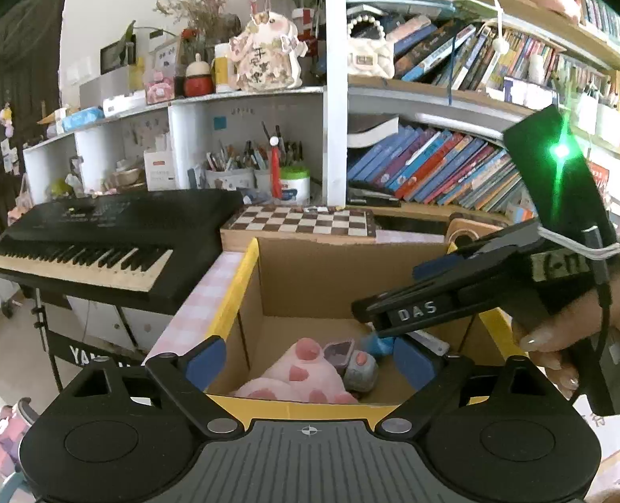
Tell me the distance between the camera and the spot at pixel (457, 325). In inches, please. 11.6 inches.
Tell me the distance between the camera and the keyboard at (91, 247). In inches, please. 21.3 inches.
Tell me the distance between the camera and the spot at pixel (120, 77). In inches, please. 29.2 inches.
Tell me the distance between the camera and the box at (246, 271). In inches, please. 11.3 inches.
